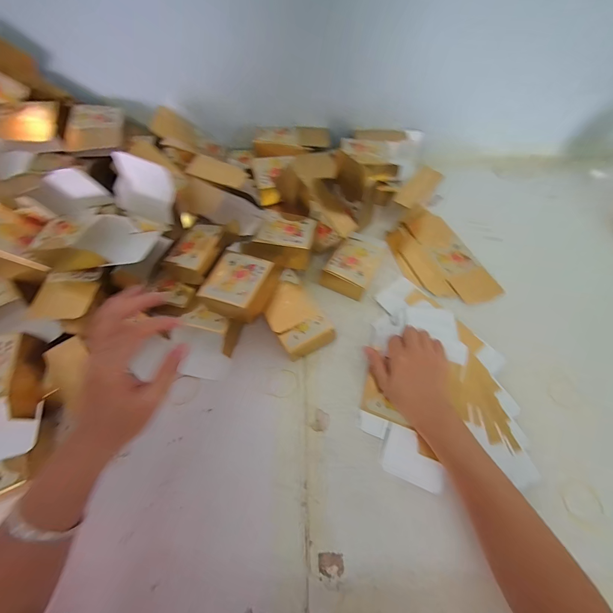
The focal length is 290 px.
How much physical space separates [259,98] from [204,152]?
6.45 inches

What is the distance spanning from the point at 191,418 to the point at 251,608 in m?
0.20

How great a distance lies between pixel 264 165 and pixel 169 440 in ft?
1.42

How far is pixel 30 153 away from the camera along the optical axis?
0.48 meters

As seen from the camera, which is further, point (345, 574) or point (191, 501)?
point (191, 501)

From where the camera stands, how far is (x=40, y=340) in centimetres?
38.5

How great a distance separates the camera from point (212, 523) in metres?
0.34

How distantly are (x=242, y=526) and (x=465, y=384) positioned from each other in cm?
31.8

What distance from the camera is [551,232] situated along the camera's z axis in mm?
528

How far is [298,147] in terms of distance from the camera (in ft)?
1.69

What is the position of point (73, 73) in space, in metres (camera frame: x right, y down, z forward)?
(-0.413, -0.413, 0.517)

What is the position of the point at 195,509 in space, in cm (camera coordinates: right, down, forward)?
(-13.0, 23.7, 34.1)

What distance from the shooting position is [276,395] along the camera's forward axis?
396mm

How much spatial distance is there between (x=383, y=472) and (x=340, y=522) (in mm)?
72

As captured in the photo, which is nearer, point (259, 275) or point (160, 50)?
point (259, 275)

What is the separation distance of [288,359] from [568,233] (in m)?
0.54

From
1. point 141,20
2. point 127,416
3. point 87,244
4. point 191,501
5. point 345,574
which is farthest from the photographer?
point 141,20

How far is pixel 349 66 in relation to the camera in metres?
0.59

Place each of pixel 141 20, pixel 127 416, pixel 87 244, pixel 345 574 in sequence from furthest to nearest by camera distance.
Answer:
pixel 141 20 > pixel 87 244 > pixel 345 574 > pixel 127 416

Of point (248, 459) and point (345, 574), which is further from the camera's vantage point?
point (248, 459)

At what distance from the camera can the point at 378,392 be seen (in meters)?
0.38

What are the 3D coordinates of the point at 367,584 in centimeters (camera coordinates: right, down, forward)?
(6.2, 28.0, 29.3)

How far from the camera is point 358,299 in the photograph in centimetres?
45.3
